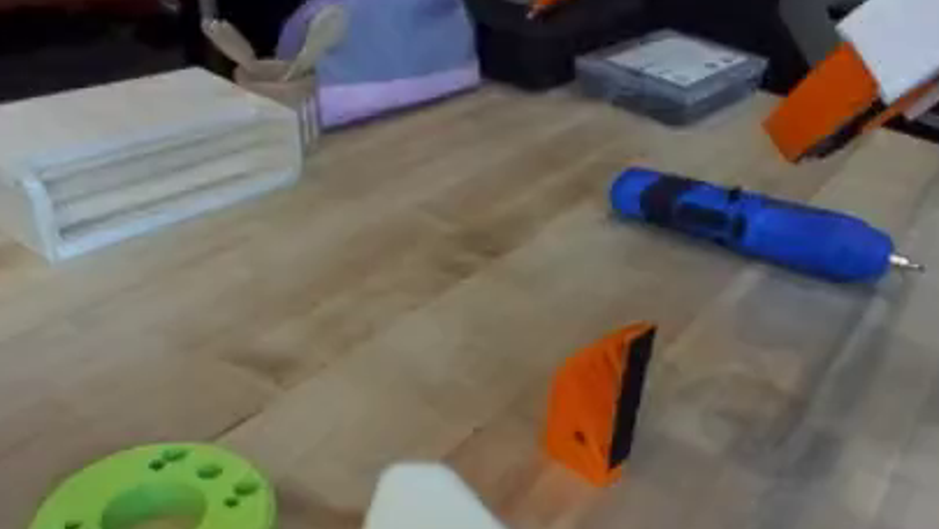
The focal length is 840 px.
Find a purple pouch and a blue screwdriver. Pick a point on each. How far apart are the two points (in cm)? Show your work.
Purple pouch: pixel (404, 61), depth ≈ 74.5 cm
Blue screwdriver: pixel (812, 240), depth ≈ 58.7 cm
Difference in the image plane ≈ 36.8 cm
Depth difference = 74.5 - 58.7 = 15.8 cm
Straight-line distance = √(difference in the image plane² + depth difference²) = √(36.8² + 15.8²) = 40.0 cm
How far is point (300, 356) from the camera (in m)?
0.462
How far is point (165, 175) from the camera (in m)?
0.553
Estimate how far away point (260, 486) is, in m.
0.353
